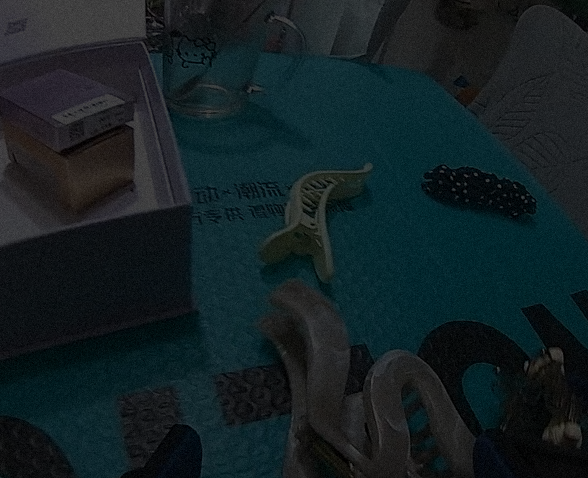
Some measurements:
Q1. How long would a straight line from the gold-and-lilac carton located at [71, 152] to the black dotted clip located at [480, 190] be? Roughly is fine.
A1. Looks like 27 centimetres.

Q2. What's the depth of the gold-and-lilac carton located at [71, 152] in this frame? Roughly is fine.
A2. 18 centimetres or so.

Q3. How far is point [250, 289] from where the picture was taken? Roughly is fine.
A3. Somewhere near 19 centimetres.

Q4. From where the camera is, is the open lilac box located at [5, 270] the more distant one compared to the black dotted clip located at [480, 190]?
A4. No.

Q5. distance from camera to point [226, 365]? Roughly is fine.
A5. Point [226, 365] sits about 16 centimetres away.

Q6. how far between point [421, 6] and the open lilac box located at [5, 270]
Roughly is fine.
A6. 210 centimetres

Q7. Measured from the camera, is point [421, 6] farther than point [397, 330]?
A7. Yes.

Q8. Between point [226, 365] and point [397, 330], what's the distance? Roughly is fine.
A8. Best guess: 8 centimetres.

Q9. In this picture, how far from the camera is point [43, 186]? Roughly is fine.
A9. Approximately 20 centimetres.

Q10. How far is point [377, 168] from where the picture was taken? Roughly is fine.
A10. Approximately 29 centimetres.

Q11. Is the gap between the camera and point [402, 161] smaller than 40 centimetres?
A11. Yes.

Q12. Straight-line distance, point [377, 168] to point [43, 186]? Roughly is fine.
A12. Somewhere around 22 centimetres.

